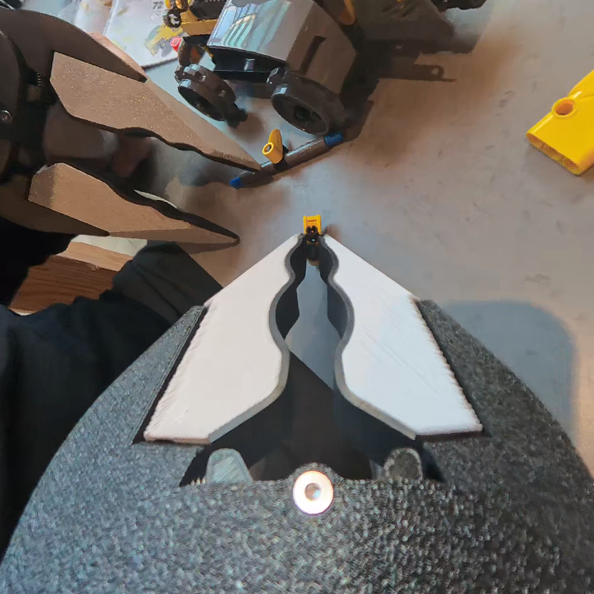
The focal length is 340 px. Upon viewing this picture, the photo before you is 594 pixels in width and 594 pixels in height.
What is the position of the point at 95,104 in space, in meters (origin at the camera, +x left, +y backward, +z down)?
(0.093, -0.159, -0.091)

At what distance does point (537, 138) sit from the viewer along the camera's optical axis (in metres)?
0.111

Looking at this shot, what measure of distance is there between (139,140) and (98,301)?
0.604ft

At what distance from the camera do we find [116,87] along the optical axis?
157 millimetres

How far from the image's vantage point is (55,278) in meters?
0.958

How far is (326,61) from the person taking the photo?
0.405 ft

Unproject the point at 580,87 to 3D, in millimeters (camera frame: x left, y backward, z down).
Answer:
(-96, -105, -71)

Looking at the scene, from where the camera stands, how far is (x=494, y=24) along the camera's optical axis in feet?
0.431

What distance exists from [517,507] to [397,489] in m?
0.020

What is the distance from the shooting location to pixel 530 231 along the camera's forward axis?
11.3cm

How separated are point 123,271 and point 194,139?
0.312 m

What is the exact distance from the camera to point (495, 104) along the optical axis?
126 millimetres

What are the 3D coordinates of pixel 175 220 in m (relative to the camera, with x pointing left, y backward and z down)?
(0.061, -0.176, -0.040)

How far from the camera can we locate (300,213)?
172mm

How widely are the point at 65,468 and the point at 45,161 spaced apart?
182 mm

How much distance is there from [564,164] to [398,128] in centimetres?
6.8

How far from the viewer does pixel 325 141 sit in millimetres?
163
